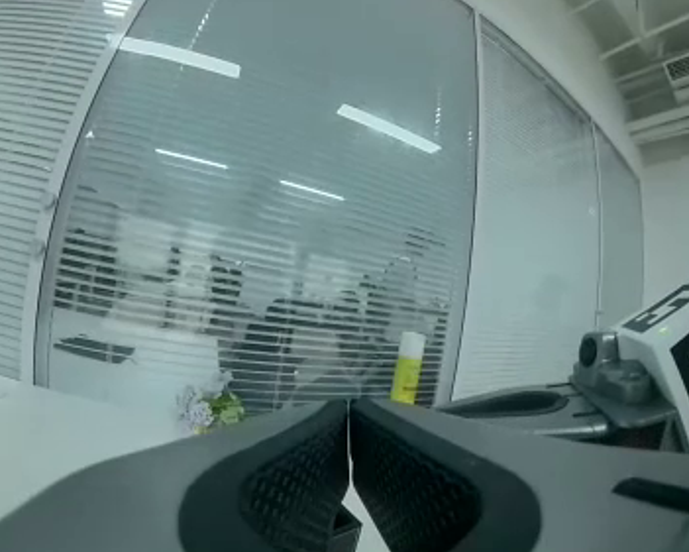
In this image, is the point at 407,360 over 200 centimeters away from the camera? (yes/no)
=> no
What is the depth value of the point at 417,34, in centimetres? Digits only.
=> 81.3
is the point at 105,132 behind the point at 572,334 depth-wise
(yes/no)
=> no
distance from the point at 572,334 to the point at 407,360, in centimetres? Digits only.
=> 110.0
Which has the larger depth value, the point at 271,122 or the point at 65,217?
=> point at 271,122
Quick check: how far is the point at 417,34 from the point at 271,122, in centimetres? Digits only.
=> 64.8
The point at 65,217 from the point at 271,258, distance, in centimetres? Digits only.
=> 44.4
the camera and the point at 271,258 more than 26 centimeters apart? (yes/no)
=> yes
